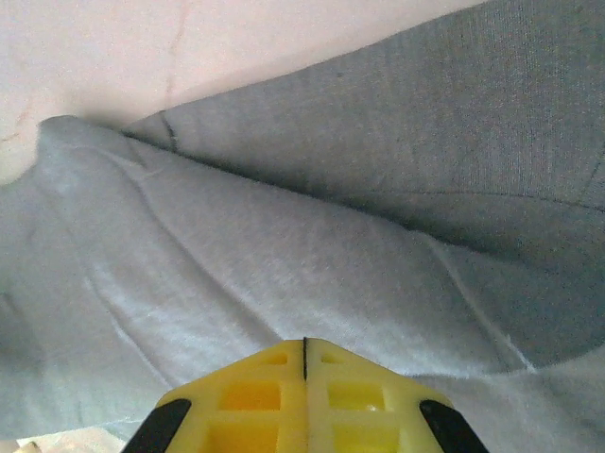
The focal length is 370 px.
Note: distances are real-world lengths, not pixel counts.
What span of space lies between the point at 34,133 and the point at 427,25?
0.798 feet

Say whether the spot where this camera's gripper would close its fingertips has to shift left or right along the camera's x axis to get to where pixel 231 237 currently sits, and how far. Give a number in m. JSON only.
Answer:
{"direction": "left", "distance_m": 0.029}

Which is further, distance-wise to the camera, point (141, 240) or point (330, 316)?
point (141, 240)

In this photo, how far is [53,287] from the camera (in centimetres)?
29.5

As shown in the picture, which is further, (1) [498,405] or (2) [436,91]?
(1) [498,405]

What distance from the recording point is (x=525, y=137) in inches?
4.30

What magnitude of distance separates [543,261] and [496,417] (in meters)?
0.075

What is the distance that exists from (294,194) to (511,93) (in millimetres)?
77

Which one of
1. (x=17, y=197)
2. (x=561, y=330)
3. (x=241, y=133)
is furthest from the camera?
(x=17, y=197)

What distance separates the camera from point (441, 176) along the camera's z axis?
0.409 ft

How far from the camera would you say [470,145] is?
0.385 feet

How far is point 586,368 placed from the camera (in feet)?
0.409

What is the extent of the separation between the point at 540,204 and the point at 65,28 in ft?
0.742

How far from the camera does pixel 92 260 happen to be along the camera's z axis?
21.0cm

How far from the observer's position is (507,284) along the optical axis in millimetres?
110

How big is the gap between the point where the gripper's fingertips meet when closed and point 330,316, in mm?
36

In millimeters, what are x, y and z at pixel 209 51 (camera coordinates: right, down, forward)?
(-37, -72, 150)

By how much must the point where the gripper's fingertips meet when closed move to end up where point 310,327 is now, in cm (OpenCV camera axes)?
(0.2, 0.3, 4.1)

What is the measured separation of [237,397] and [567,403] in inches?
5.03

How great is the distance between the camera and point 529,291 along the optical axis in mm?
109

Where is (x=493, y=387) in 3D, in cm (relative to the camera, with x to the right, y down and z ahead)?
(7.6, 6.3, 14.4)

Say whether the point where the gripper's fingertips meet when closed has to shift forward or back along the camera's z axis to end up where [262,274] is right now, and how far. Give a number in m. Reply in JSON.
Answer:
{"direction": "forward", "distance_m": 0.047}

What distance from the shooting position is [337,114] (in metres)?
0.135

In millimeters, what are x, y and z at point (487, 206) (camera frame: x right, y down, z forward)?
(61, -7, 121)

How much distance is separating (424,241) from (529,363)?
44mm

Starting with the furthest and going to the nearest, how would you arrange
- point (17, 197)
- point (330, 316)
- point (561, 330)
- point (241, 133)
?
point (17, 197) → point (241, 133) → point (330, 316) → point (561, 330)

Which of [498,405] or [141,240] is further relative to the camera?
[141,240]
